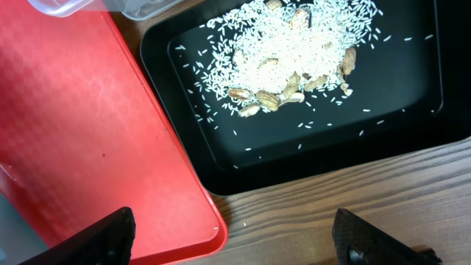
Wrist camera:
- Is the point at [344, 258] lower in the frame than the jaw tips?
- yes
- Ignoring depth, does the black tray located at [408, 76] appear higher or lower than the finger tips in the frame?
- higher
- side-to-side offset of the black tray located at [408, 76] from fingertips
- right: 6.7 inches
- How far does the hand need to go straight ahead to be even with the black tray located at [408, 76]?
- about 6.4 inches
